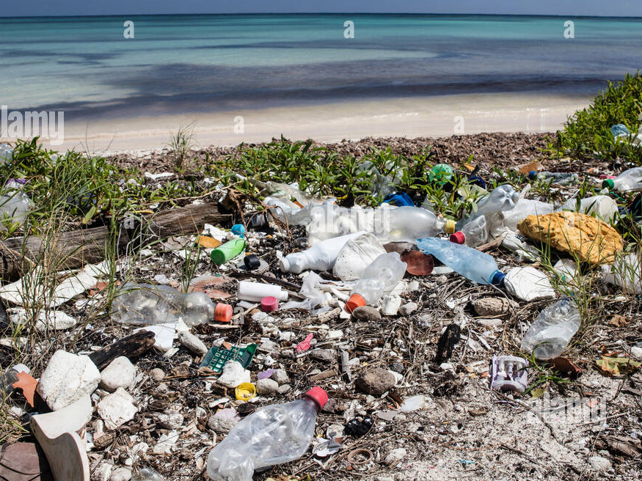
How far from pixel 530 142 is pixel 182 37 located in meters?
28.2

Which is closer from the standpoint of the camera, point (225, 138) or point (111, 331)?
point (111, 331)

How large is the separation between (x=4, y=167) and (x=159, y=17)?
65949 millimetres

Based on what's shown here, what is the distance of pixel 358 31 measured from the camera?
38.1m

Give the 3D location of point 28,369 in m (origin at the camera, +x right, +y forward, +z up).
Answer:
(-1.15, 2.15, -0.51)

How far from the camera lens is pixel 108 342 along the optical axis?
94.6 inches

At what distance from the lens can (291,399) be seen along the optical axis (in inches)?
79.5

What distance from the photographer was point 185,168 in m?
4.65

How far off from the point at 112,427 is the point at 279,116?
7504mm

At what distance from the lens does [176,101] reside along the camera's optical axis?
33.5ft

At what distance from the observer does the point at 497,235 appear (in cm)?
323

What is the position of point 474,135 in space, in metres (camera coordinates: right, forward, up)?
(1.77, 6.09, 1.21)

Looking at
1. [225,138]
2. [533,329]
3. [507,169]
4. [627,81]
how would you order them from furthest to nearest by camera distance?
[225,138]
[627,81]
[507,169]
[533,329]

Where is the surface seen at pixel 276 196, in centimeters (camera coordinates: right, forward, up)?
(-30, 377, 30)

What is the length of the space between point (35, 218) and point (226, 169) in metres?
1.53

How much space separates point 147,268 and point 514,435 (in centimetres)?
212

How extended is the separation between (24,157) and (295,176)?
1.82m

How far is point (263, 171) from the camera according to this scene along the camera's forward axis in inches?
161

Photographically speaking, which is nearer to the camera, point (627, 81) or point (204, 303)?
point (204, 303)

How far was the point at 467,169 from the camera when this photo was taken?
435 cm

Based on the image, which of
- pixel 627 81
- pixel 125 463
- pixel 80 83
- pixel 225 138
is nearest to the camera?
pixel 125 463

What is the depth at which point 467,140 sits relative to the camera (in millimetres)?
5615

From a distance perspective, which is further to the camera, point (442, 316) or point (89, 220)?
point (89, 220)
